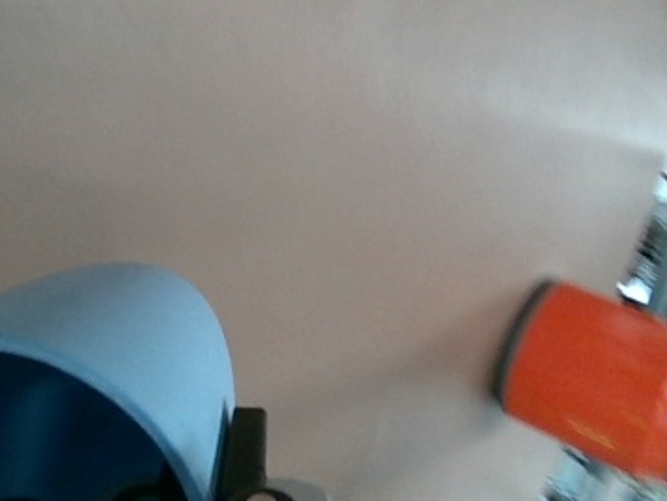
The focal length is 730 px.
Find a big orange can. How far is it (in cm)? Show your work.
Position in the image: (604, 374)
Edge pixels: (575, 447), (633, 307)
Size in pixels = √((633 - 575)² + (447 - 307)²) = 152 px
True size ≈ 16.8 cm
Distance = focal length · true size / size in pixels = 730 · 16.8 / 152 = 80.7 cm
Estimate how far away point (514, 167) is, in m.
0.693
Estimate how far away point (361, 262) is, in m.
0.525
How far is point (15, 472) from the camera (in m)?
0.185
